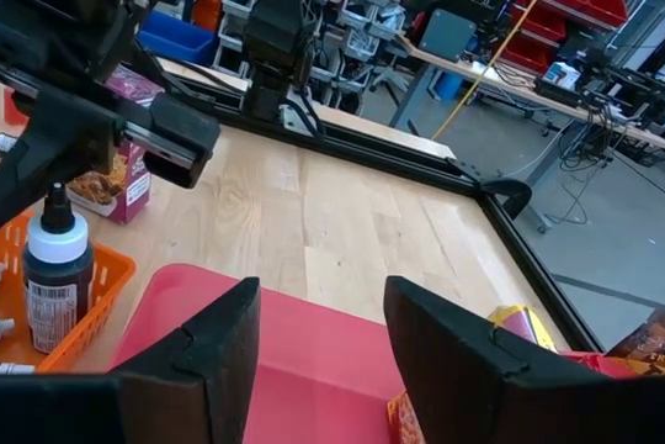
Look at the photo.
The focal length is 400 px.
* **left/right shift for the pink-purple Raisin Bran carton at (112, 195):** Left 0.153 m
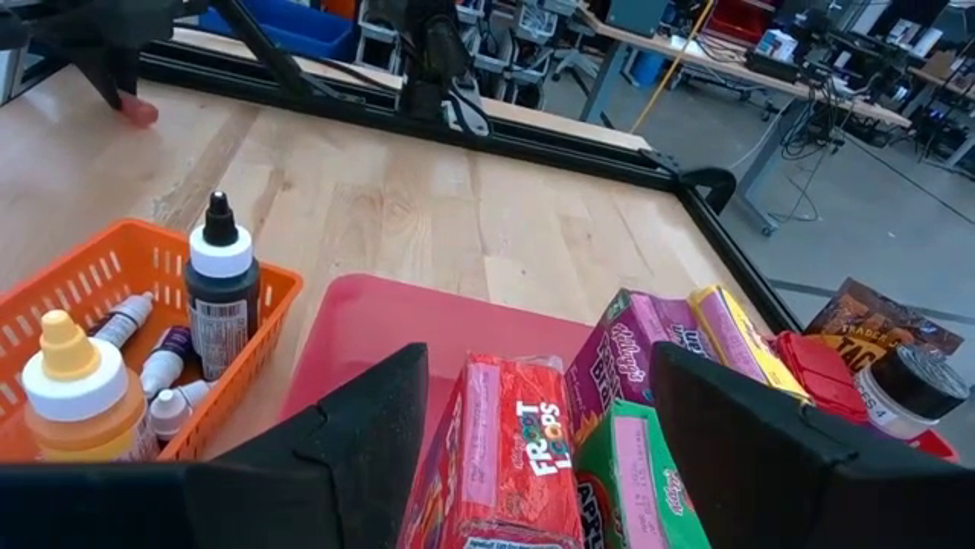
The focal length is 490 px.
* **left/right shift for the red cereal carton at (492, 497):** Left 0.010 m
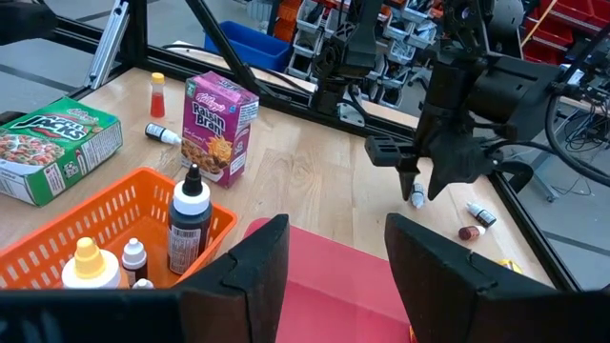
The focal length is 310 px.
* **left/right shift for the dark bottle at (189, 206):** Left 0.102 m
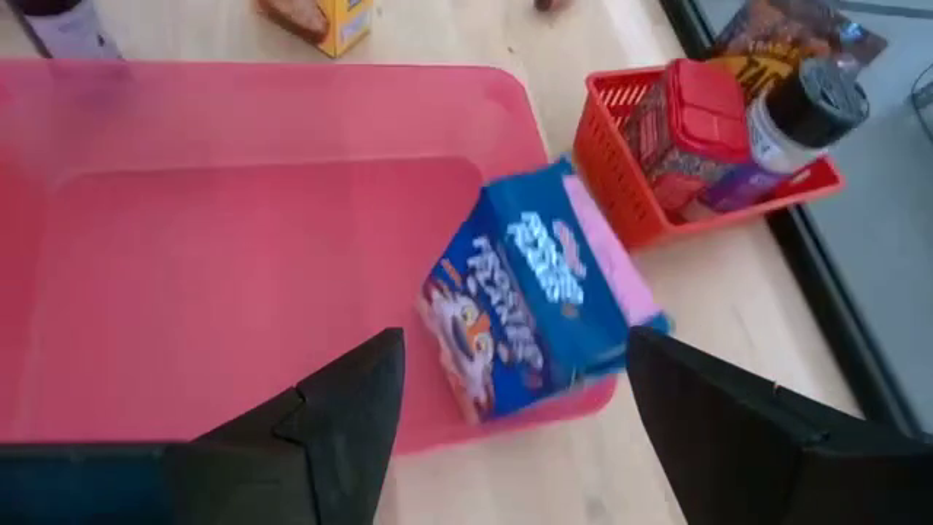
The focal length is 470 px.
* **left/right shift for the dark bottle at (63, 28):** Left 0.203 m
